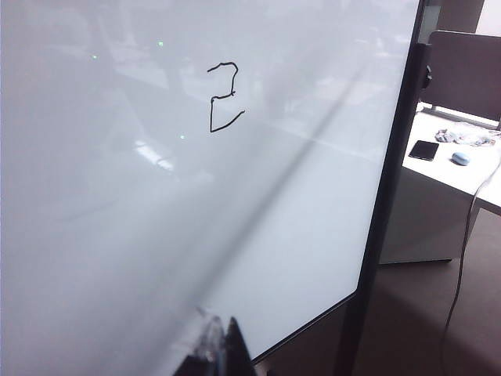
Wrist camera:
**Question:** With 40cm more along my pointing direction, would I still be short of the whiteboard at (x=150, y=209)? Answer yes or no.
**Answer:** no

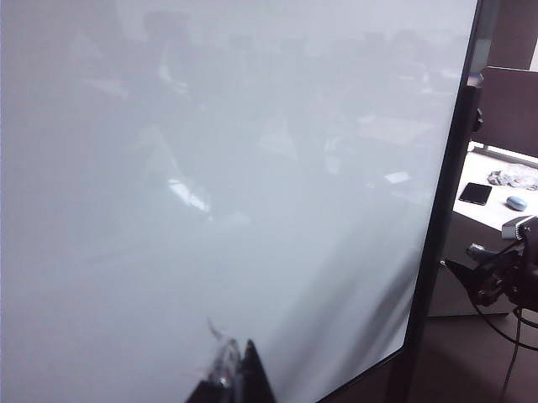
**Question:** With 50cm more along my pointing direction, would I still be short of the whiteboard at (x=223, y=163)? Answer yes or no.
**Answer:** no

